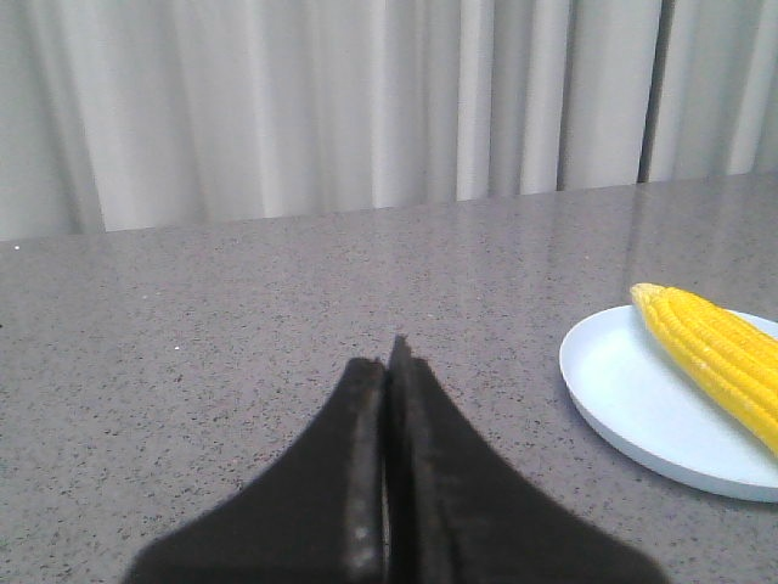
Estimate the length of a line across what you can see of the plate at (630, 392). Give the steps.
Physical size: about 14.7 cm
Edge pixels: (574, 326), (737, 498)
Size in the image = sqrt((737 - 574)^2 + (498 - 326)^2) = 237 px
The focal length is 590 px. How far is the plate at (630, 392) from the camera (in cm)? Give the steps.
Distance = focal length * physical size / size in the image = 590 * 14.7 / 237 = 36.6 cm
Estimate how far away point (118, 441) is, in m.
0.36
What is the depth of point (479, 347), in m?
0.44
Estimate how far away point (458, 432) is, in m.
0.09
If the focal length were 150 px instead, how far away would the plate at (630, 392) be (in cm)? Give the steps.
Distance = focal length * physical size / size in the image = 150 * 14.7 / 237 = 9.3 cm
